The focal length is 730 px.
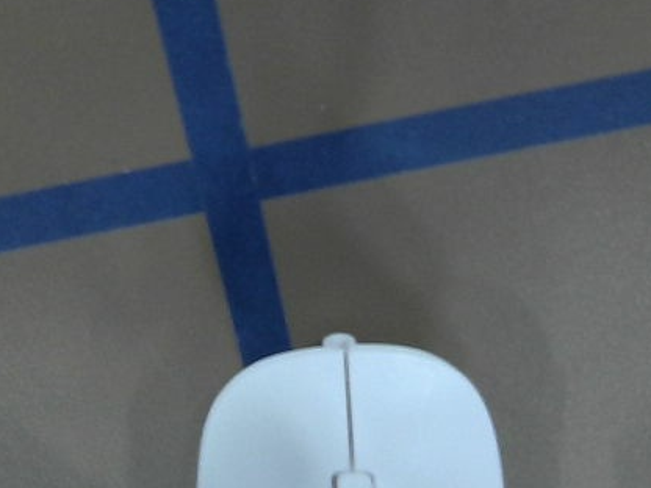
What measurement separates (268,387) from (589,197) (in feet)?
0.226

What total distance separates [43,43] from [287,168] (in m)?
0.045

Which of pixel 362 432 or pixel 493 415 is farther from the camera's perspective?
pixel 493 415

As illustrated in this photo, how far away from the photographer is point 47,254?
13.1 centimetres

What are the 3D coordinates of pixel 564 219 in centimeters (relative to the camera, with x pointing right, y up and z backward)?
(4.5, 0.5, -13.7)

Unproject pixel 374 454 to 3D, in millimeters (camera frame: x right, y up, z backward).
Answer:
(9, -37, -130)

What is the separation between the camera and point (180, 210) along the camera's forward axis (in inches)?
5.15

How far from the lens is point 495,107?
0.424 ft

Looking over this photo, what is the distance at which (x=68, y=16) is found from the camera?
0.381 ft

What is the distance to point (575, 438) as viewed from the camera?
6.07 inches

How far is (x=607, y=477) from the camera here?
0.521ft

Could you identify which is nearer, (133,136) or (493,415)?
(133,136)

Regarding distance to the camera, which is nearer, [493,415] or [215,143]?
[215,143]

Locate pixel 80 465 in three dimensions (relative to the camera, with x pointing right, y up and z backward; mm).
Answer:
(-49, -45, -147)

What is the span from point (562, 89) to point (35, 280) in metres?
0.101

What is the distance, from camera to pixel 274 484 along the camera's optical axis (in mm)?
129

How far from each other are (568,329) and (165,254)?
80 millimetres

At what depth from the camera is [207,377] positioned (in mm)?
142

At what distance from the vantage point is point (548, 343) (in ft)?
0.477

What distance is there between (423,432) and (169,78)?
76 millimetres
